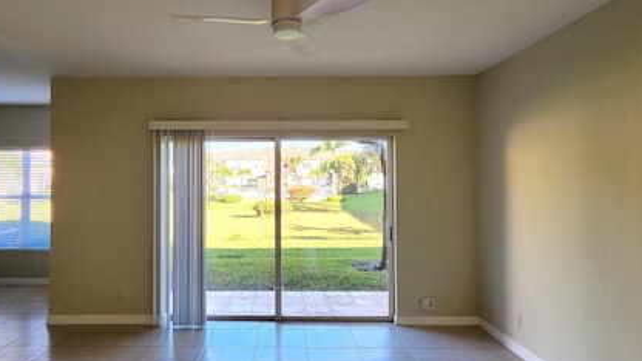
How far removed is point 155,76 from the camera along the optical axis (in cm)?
436

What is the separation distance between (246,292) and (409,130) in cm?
239

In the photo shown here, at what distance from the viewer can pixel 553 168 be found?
3424 millimetres

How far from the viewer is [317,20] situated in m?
3.00

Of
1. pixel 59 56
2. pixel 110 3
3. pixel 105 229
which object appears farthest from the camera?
pixel 105 229

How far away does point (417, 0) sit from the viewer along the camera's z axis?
2.73m

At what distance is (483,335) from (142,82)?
13.4 ft

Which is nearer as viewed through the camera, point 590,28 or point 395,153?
point 590,28

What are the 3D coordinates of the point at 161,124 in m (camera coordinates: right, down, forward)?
(-1.58, -0.55, 4.30)

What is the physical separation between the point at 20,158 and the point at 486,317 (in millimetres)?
6291

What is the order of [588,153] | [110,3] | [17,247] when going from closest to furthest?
[110,3] < [588,153] < [17,247]

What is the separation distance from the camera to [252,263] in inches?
183

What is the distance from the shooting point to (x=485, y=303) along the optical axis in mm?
4528

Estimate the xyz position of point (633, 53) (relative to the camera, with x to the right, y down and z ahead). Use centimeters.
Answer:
(171, -70, 268)

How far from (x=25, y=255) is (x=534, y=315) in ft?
20.6

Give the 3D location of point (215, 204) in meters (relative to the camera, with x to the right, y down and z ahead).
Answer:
(-1.10, 0.25, 4.58)

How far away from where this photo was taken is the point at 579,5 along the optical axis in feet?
9.49

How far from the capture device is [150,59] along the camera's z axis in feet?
12.3

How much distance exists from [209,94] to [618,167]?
3.39 meters

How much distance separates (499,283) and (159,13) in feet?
11.8

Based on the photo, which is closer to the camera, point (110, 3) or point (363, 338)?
point (110, 3)

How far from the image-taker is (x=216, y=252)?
15.1ft

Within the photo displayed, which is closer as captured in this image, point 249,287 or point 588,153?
point 588,153
